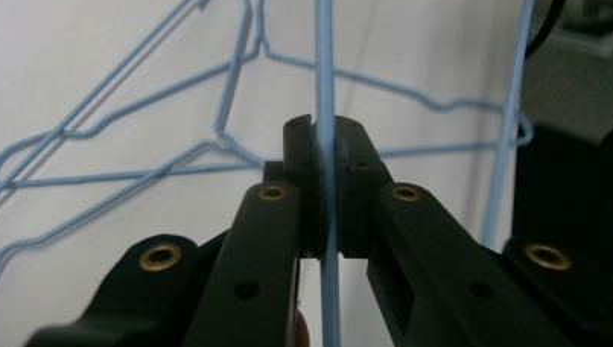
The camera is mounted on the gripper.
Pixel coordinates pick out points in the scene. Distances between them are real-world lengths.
The straight-line distance between pixel (431, 102) and pixel (390, 159) is 60 millimeters.
Pixel (38, 81) lies at a distance from pixel (384, 114) of about 277 millimeters.
The distance from the camera to pixel (384, 114) comes out to 256 millimeters.
The estimated depth of pixel (136, 157) from the camera is 236 millimeters.
Seen from the camera, pixel (38, 81) lies at a depth of 259 millimeters.
Taking depth into account, pixel (136, 157) and pixel (43, 318) are 113 millimeters apart.
